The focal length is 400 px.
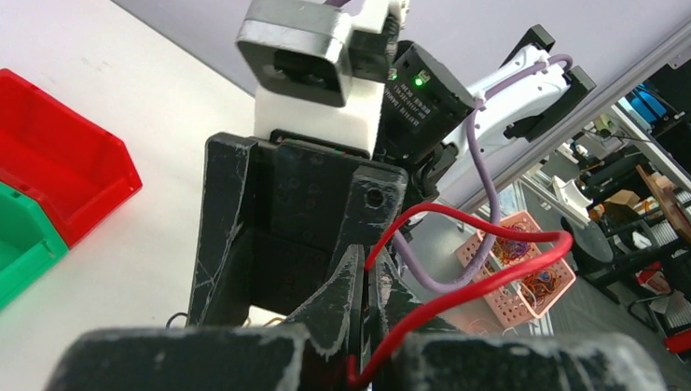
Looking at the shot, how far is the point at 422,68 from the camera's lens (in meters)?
0.23

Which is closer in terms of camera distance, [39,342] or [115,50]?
[39,342]

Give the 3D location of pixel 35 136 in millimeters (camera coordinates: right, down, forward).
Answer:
(-369, -70, 502)

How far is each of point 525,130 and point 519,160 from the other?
0.44 m

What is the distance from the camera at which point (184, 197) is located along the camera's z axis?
1.923 feet

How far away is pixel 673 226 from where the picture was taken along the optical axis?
9.555 ft

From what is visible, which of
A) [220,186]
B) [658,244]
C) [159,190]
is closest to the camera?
[220,186]

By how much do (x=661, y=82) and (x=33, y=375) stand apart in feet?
3.79

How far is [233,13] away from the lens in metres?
0.80

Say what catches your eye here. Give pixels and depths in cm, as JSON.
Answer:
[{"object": "red bin", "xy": [45, 150], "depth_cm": 50.9}]

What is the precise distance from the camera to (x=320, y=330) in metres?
0.07

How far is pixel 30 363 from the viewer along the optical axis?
1.273 ft

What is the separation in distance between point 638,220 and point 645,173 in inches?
16.67

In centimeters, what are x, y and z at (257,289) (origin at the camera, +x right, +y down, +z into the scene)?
(-4.7, 5.1, 22.0)

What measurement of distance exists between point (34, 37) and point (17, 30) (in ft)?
0.07

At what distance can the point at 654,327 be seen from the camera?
11.352 feet

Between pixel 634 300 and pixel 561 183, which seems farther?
pixel 634 300

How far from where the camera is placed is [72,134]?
49.1 cm
